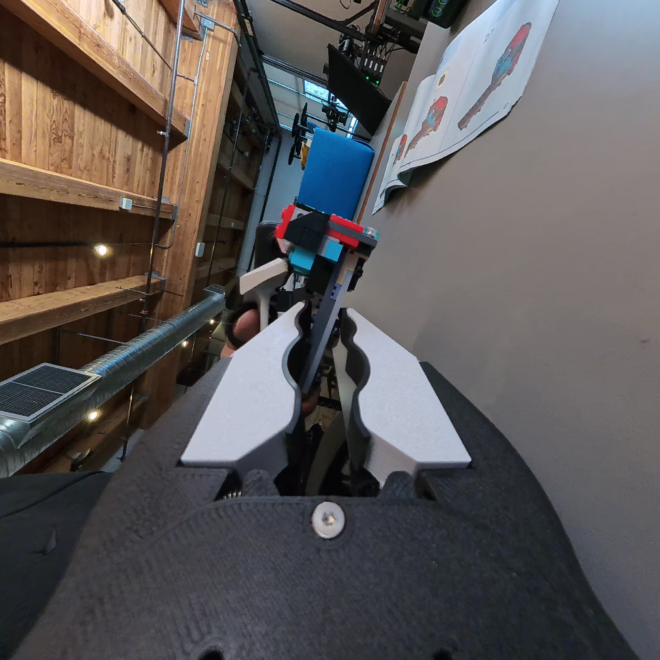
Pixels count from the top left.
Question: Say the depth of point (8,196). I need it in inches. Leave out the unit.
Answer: 92.3

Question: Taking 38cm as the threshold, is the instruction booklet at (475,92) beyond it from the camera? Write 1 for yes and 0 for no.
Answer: 0

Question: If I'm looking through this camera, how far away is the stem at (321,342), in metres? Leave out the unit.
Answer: 0.131

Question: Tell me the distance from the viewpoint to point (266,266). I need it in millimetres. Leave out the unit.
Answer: 167

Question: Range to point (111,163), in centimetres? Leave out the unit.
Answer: 329.4

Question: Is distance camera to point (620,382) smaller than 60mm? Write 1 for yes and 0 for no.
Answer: 0

